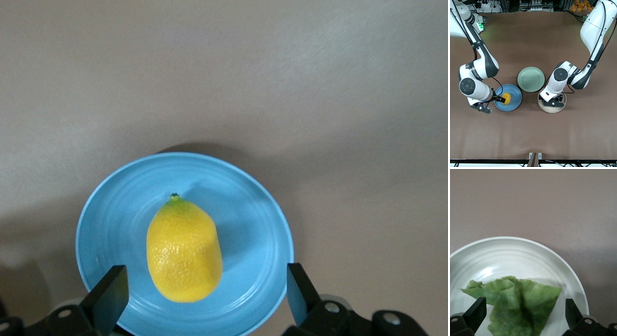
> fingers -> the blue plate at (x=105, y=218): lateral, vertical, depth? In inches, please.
Left by 3.9 in, up by 0.2 in, forward by 3.5 in.
